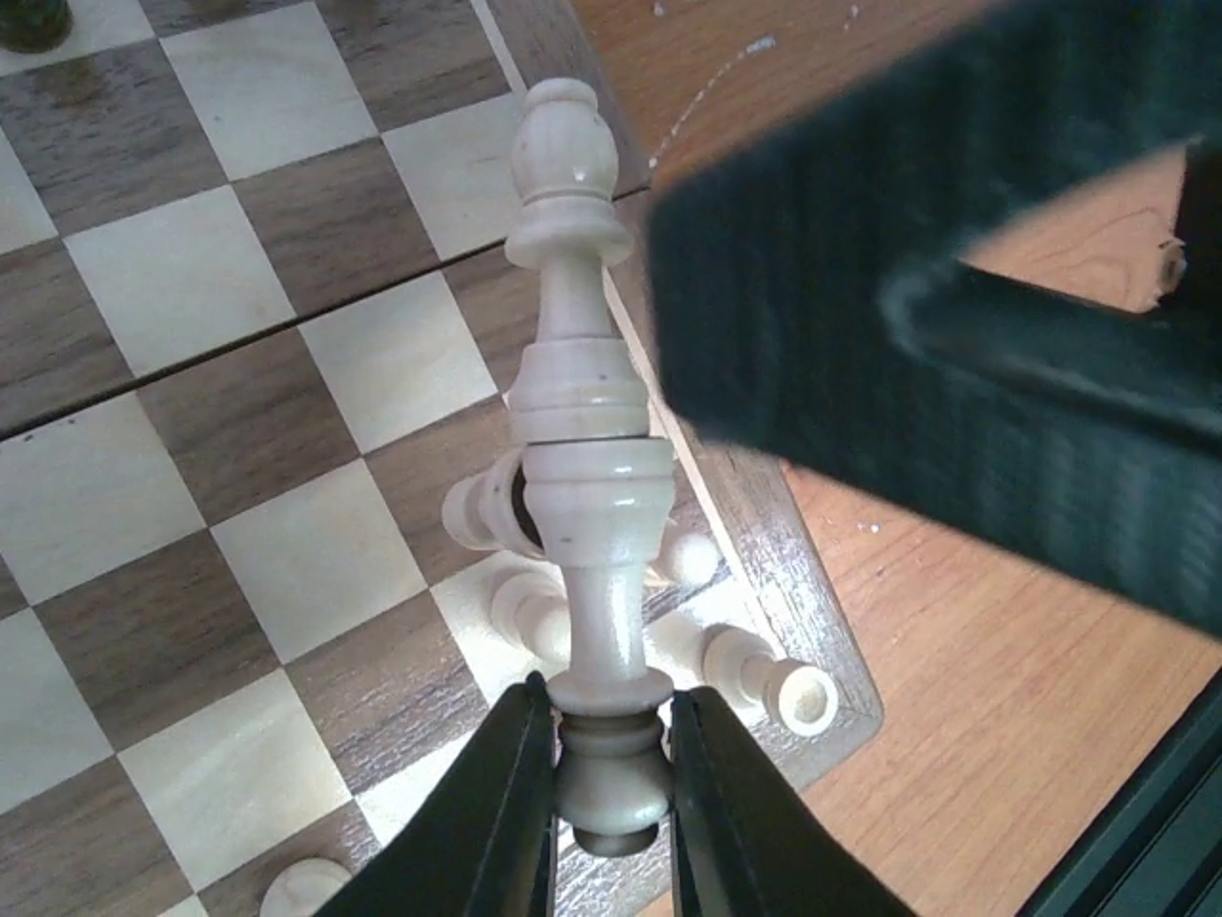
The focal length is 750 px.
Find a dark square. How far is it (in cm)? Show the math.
Location: (104, 132)
Edge pixels: (82, 57), (133, 212)
Size in pixels = √((133 − 82)² + (212 − 57)²) = 163 px
Physical size ≈ 2.9 cm
Distance = focal length × physical size ÷ size in pixels = 750 × 2.9 ÷ 163 = 13.3 cm
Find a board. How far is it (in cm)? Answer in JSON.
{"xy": [270, 314], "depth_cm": 14.3}
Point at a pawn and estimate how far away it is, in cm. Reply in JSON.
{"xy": [799, 696], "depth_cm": 14.2}
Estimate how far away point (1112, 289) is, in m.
0.25
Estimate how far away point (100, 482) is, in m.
0.13
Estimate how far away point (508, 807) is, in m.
0.07
